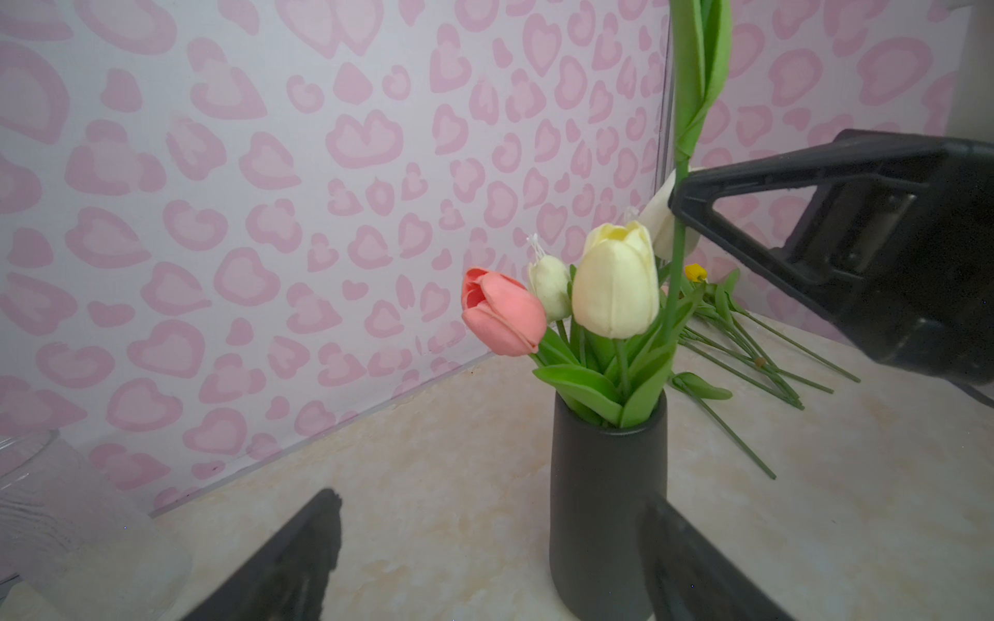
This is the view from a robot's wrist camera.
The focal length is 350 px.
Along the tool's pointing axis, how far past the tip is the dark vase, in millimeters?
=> approx. 90 mm
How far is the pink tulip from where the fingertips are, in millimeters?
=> approx. 72 mm
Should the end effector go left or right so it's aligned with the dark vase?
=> right
